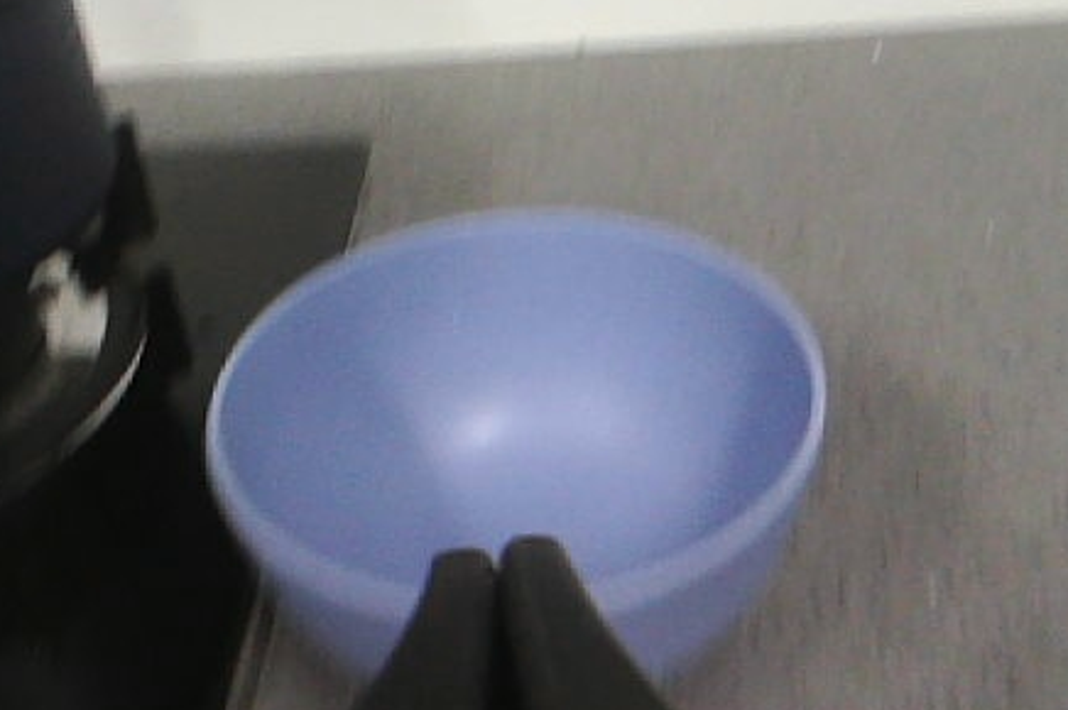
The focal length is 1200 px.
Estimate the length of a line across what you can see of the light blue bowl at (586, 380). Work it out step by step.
True size ≈ 14.2 cm
Edge pixels: (206, 439), (819, 444)
Size in the image = √((819 − 206)² + (444 − 439)²) = 613 px
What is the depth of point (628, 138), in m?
0.552
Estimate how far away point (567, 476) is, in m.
0.359
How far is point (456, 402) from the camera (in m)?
0.375
